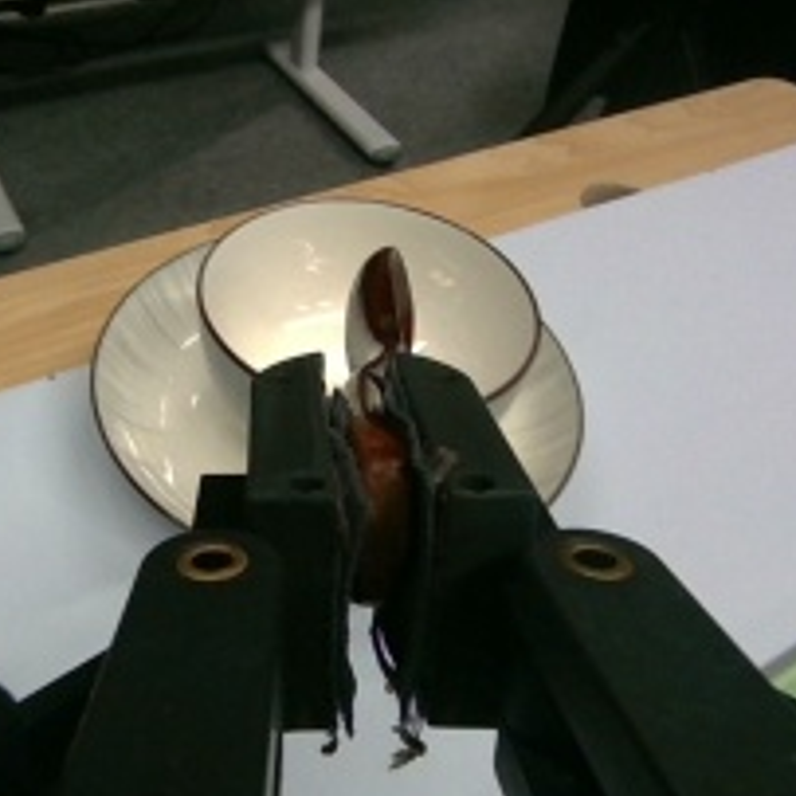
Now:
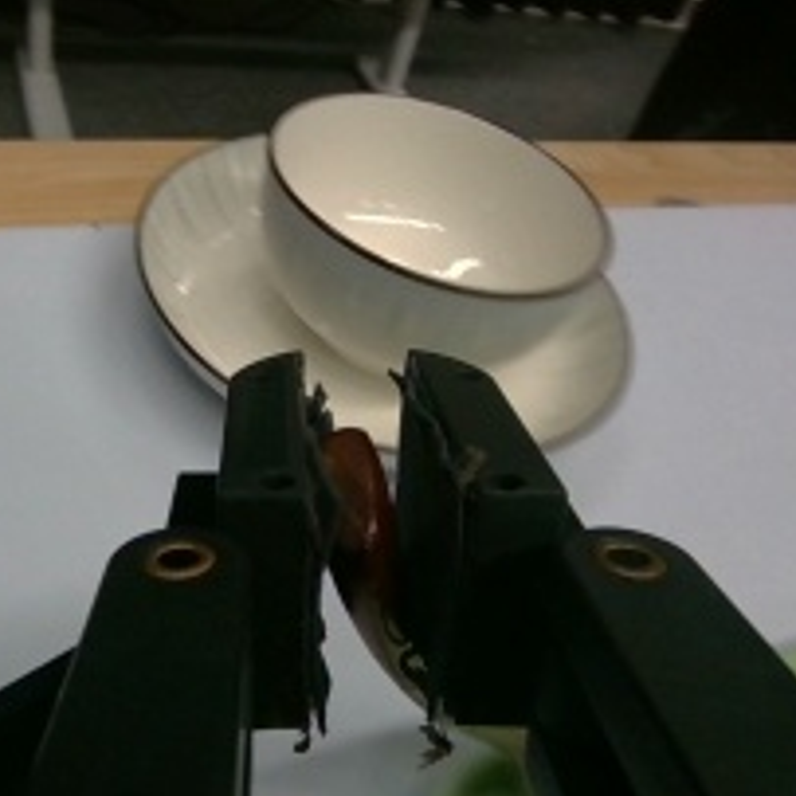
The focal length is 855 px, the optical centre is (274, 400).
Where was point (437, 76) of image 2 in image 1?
[349, 46]
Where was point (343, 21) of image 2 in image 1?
[245, 10]
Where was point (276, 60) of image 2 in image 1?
[188, 66]
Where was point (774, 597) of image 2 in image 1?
[759, 610]
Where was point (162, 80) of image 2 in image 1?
[81, 112]
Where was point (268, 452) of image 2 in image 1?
on the gripper
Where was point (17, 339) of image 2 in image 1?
[3, 522]
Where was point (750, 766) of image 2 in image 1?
on the gripper
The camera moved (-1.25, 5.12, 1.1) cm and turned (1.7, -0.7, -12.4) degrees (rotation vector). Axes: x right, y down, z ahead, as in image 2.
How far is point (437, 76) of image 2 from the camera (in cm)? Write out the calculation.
Same point in image 1: (349, 46)
Lens distortion: small
Without the rotation = (349, 46) rotated by (-1.7, 0.7, 12.4) degrees = (429, 100)
Disparity in y = 100 - 76 = 24 px
Pixels from centre = 100 - 400 = -300 px
Depth = (focal length * move down - pixels from centre * move ahead) / disparity = (855 * 5.12 - (-300) * 1.1) / 24 = (4377.6 - (-330)) / 24 = 4707.6 / 24 = 196.2 cm
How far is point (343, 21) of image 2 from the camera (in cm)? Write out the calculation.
Same point in image 1: (245, 10)
Lens distortion: small
Without the rotation = (245, 10) rotated by (-1.7, 0.7, 12.4) degrees = (336, 44)
Disparity in y = 44 - 21 = 23 px
Pixels from centre = 44 - 400 = -356 px
Depth = (focal length * move down - pixels from centre * move ahead) / disparity = (855 * 5.12 - (-356) * 1.1) / 23 = (4377.6 - (-391.6)) / 23 = 4769.2 / 23 = 207.4 cm
